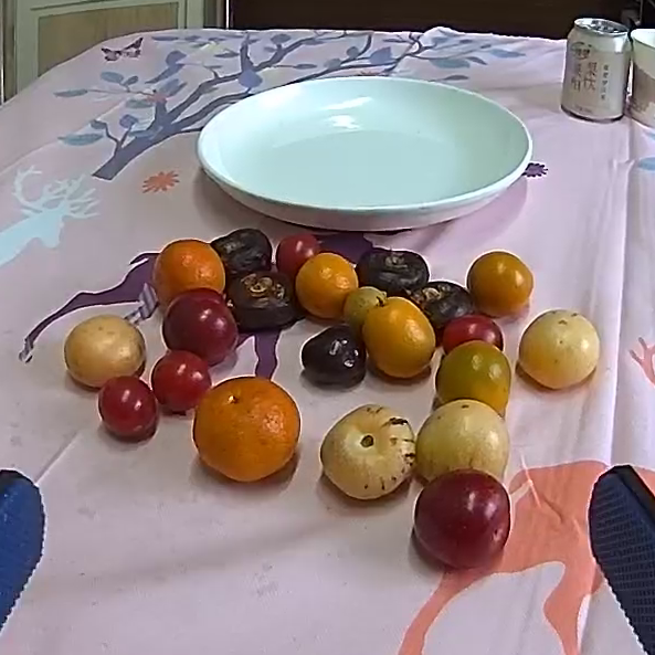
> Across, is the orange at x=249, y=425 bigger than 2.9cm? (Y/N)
Y.
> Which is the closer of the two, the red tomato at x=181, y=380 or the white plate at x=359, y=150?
The red tomato.
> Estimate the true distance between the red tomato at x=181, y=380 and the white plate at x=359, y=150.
~293mm.
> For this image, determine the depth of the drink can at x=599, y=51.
~569mm.
